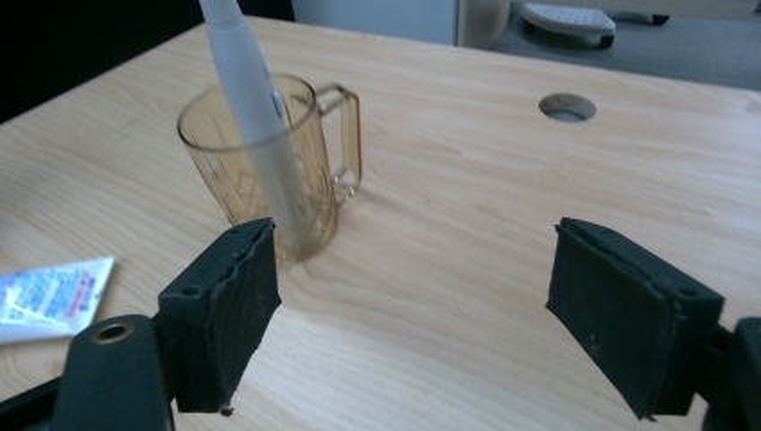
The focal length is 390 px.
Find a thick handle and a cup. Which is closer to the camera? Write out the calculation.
Thick handle: at (347, 173), depth ≈ 30.2 cm
Cup: at (230, 167), depth ≈ 19.5 cm
Comparison: 19.5 < 30.2
Answer: cup
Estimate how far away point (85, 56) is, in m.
1.130
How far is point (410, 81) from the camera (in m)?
0.414
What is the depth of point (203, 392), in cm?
6.8
